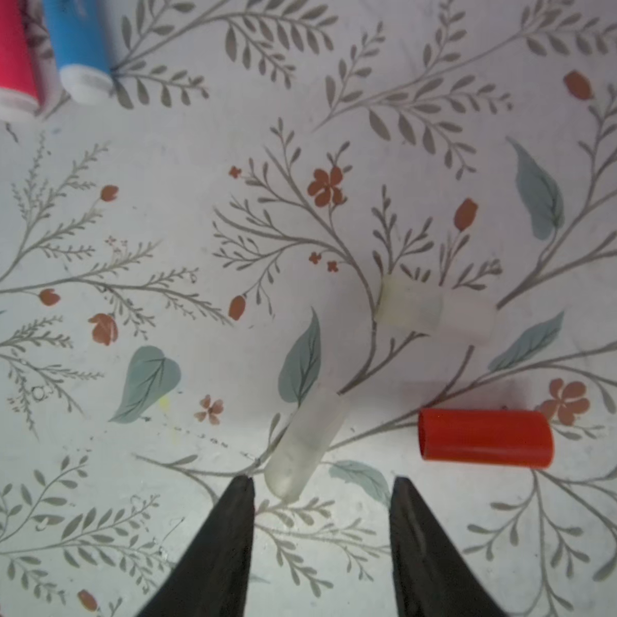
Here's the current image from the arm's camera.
- In the camera view, which side of the blue marker pen @ (80, 48), left or right, faces away from the gripper?
= left
- Would a person facing the camera see the short red tube cap @ (486, 437) to the right of the blue marker pen @ (80, 48)?
= no
- One statement says the pink marker pen @ (0, 53) is right of the image centre; another says it is left. Which should be rejected, the first or the second?
= the first
- After swapping the positions of the pink marker pen @ (0, 53) and the short red tube cap @ (486, 437) in an editor, which side of the pink marker pen @ (0, 53) is the short red tube cap @ (486, 437) on, left or right?
= left
